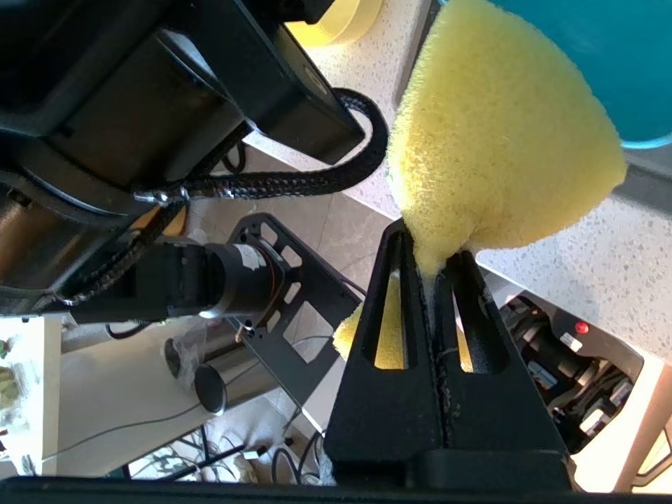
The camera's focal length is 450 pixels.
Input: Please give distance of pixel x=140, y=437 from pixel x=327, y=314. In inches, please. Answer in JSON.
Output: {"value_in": 62}
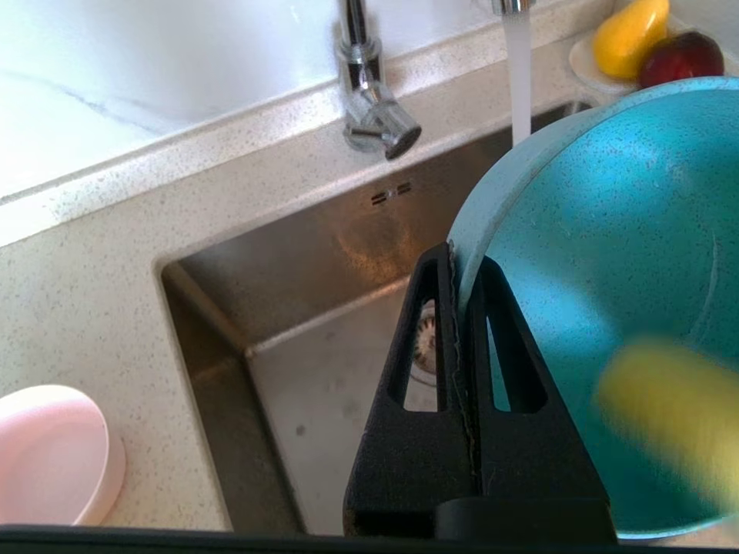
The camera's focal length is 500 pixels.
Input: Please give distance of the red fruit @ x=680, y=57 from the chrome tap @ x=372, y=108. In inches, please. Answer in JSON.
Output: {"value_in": 11}
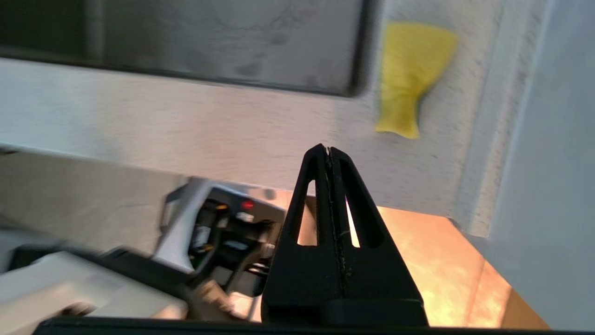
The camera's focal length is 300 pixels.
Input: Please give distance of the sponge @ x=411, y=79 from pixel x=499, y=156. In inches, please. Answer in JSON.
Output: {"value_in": 4}
